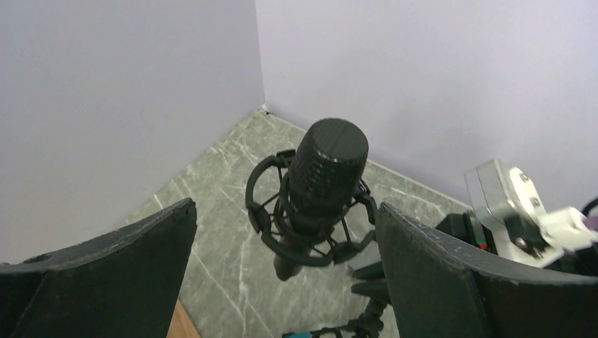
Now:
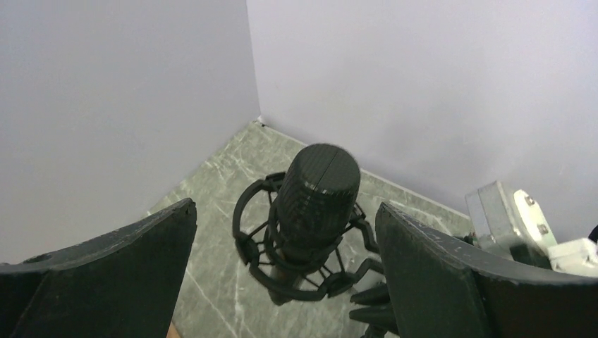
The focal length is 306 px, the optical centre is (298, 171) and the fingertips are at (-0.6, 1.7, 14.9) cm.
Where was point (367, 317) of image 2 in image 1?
[368, 290]
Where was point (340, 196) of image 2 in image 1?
[350, 164]
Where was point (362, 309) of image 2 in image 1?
[363, 283]
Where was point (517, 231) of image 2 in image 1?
[511, 203]
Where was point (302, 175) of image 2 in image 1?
[315, 145]
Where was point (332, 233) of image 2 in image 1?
[340, 202]
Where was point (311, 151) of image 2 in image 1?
[323, 123]
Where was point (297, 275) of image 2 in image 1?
[305, 245]
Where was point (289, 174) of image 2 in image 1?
[302, 146]
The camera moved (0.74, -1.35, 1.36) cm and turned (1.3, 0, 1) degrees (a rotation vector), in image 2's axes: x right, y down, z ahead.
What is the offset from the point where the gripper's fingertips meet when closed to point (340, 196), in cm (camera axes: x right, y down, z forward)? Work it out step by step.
Match in image 1: (350, 164)
Lens distortion: small
Corrected for the turn = (350, 164) rotated by (-1.3, 0, -1) degrees = (350, 170)
Shift in y = 170 - 196 = -26 px
Pixels from centre = 170 - 171 = -1 px
Depth = (focal length * move down - pixels from centre * move ahead) / shift = (306 * (-1.35) - (-1) * 1.36) / (-26) = (-413.1 - (-1.36)) / (-26) = -411.74 / (-26) = 15.8 cm
Right of the camera = (x - centre x) * depth / focal length = (340 - 298) * 15.8 / 306 = 2.2 cm
Down from the camera = (y - centre y) * depth / focal length = (196 - 171) * 15.8 / 306 = 1.3 cm
From the fingertips = (right, down, depth) - fingertips = (2.2, 1.3, 15.8) - (-0.6, 1.7, 14.9) = (2.8, -0.4, 0.9) cm
If I closed now, would that point be between the fingertips? maybe
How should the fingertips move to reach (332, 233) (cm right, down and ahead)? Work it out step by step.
Match in image 1: (340, 202)
Lens distortion: small
Corrected for the turn = (340, 202) rotated by (-1.3, 0, -1) degrees = (341, 208)
Shift in y = 208 - 233 = -25 px
Pixels from centre = 208 - 171 = 37 px
Depth = (focal length * move down - pixels from centre * move ahead) / shift = (306 * (-1.35) - 37 * 1.36) / (-25) = (-413.1 - 50.32) / (-25) = -463.42 / (-25) = 18.5 cm
Right of the camera = (x - centre x) * depth / focal length = (332 - 298) * 18.5 / 306 = 2.1 cm
Down from the camera = (y - centre y) * depth / focal length = (233 - 171) * 18.5 / 306 = 3.7 cm
From the fingertips = (right, down, depth) - fingertips = (2.1, 3.7, 18.5) - (-0.6, 1.7, 14.9) = (2.7, 2.0, 3.6) cm
If I closed now, would that point be between the fingertips? no
